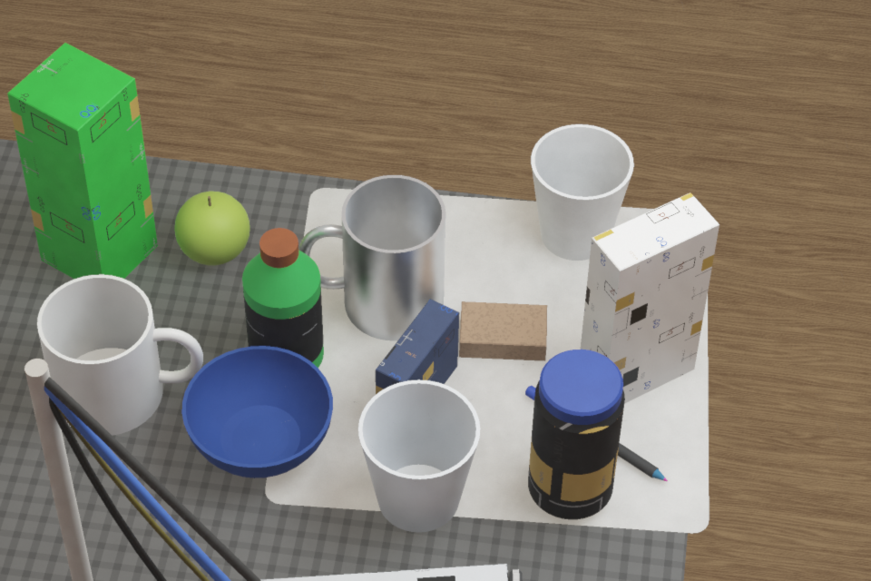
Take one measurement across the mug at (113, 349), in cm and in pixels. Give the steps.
Physical span: about 12.2 cm
Edges: (52, 292), (162, 395)
Span in pixels = sqrt((162 - 52)^2 + (395 - 292)^2) = 151 px
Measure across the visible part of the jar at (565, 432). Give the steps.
Physical span: about 6.5 cm
Edges: (532, 429), (618, 439)
Span in pixels = sqrt((618 - 532)^2 + (439 - 429)^2) = 87 px
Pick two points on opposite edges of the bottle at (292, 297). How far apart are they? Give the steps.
Physical span: about 6.0 cm
Edges: (244, 300), (320, 296)
Span in pixels = sqrt((320 - 244)^2 + (300 - 296)^2) = 76 px
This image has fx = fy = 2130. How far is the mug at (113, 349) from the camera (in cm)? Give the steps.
Distance = focal length * physical span / span in pixels = 2130 * 12.2 / 151 = 172.1 cm
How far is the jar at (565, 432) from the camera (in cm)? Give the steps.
Distance = focal length * physical span / span in pixels = 2130 * 6.5 / 87 = 159.1 cm
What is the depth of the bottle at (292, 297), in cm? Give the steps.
Distance = focal length * physical span / span in pixels = 2130 * 6.0 / 76 = 168.2 cm
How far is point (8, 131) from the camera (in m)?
2.870
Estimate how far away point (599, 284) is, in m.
1.624
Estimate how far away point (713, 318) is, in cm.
267.8
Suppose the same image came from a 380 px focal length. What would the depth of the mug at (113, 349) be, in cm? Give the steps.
Distance = focal length * physical span / span in pixels = 380 * 12.2 / 151 = 30.7 cm
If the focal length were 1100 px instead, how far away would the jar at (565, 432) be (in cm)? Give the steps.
Distance = focal length * physical span / span in pixels = 1100 * 6.5 / 87 = 82.2 cm
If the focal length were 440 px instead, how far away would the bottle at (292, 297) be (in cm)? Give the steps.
Distance = focal length * physical span / span in pixels = 440 * 6.0 / 76 = 34.7 cm
